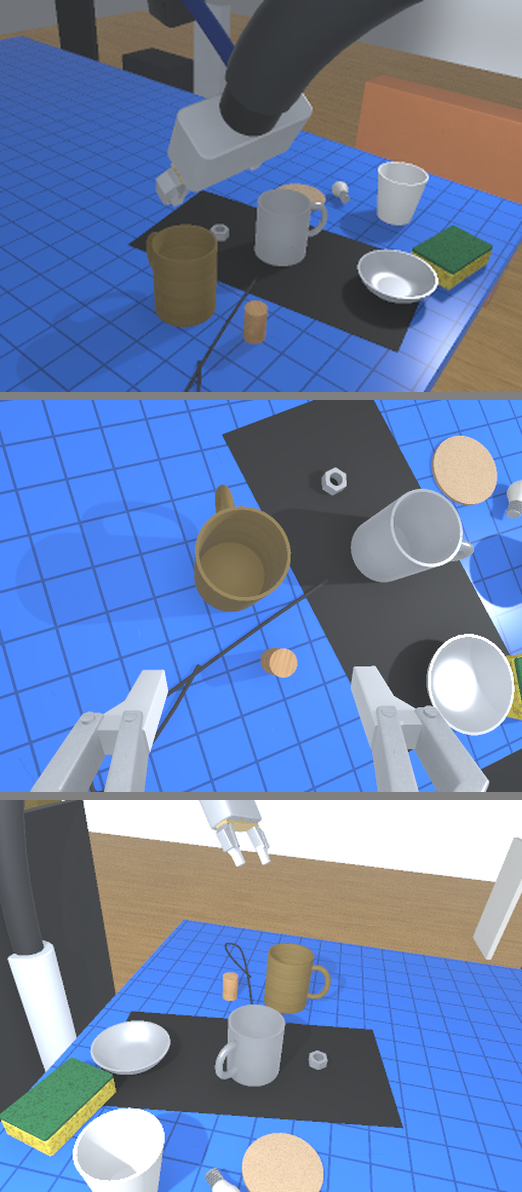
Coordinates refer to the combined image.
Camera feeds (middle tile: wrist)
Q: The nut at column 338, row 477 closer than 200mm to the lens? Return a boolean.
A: False
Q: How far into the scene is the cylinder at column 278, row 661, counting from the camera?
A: Around 13.8in
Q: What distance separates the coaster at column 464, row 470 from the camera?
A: Around 18.6in
